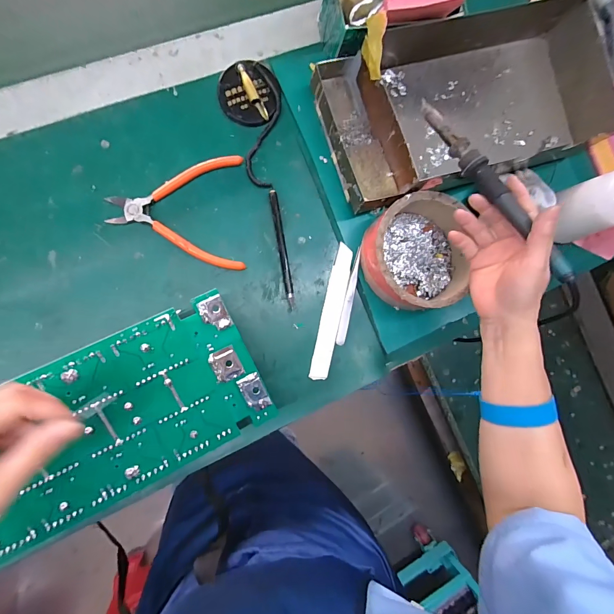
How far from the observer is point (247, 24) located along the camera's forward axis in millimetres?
383

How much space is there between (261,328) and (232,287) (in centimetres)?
5.6

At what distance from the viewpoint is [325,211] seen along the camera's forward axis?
389mm

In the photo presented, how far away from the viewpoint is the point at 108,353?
0.29 meters

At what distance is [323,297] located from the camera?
1.269ft

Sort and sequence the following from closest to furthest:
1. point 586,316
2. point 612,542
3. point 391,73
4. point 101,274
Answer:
point 101,274, point 391,73, point 586,316, point 612,542

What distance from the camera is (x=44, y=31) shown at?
0.36m

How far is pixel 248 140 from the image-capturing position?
383 millimetres

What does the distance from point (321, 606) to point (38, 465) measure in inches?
7.45

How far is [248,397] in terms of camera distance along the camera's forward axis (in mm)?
327

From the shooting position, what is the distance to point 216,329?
312 mm

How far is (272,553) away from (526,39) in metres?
0.66

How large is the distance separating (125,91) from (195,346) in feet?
0.95

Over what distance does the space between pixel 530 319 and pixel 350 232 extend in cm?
20.2

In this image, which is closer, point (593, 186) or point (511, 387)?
point (511, 387)

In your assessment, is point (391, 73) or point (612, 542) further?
point (612, 542)

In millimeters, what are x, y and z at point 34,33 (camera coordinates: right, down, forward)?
(-289, -290, 355)

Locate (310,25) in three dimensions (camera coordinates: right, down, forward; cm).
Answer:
(0.4, -33.5, 39.8)

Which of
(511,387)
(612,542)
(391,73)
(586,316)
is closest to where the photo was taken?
(511,387)

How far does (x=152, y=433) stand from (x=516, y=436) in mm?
332

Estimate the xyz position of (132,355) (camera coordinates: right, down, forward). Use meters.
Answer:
(-0.154, 0.042, 0.295)

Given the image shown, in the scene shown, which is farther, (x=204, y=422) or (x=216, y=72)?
(x=216, y=72)

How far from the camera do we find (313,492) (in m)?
0.48
